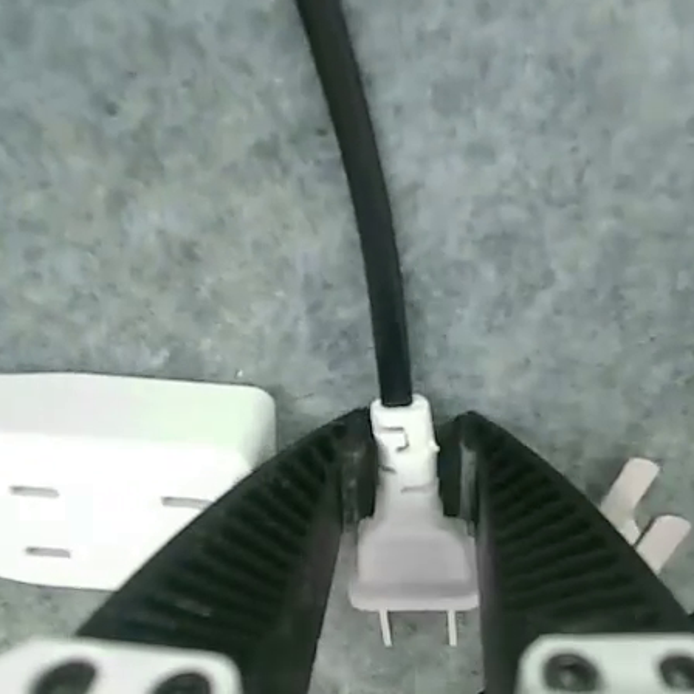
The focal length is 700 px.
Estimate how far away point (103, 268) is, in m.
0.120
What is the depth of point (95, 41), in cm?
10.5
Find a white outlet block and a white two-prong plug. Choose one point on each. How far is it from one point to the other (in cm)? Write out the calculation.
White outlet block: at (92, 476), depth ≈ 12.2 cm
White two-prong plug: at (411, 547), depth ≈ 12.5 cm
Offset across the image ≈ 5.7 cm
Depth offset = 12.5 − 12.2 = 0.3 cm
Straight-line distance = √(offset across the image² + depth offset²) = √(5.7² + 0.3²) = 5.7 cm
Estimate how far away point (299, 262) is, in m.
0.121
